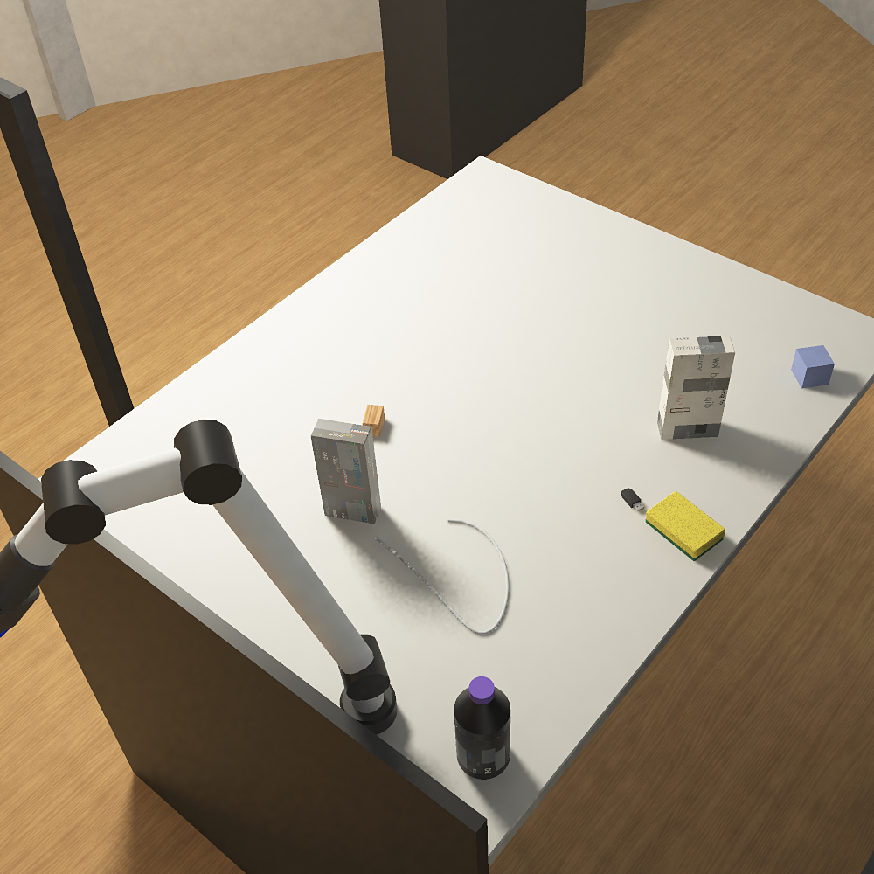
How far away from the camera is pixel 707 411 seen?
1.76 m

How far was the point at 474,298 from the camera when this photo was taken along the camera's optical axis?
2.07 meters

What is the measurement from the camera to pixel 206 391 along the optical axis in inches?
75.90

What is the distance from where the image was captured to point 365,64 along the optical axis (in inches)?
177.22

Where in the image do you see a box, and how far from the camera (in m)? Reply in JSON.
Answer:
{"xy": [346, 470], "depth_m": 1.634}

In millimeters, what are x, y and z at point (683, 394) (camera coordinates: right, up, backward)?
(378, 65, -1732)

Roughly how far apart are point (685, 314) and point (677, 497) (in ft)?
1.49

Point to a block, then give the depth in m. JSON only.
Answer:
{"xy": [812, 366], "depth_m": 1.839}

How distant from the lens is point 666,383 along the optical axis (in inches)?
68.42

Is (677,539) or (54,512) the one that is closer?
(54,512)

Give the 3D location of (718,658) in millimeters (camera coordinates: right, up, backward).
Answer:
(641, -504, -2566)

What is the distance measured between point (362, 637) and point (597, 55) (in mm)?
3606

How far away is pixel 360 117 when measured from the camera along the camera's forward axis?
4227 mm

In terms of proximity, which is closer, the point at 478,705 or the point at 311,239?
the point at 478,705

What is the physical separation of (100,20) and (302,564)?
11.620 feet

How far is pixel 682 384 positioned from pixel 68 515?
982 millimetres

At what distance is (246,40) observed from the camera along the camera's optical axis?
436.7 cm

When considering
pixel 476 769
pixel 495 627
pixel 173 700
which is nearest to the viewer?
pixel 476 769

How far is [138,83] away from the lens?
435.5 centimetres
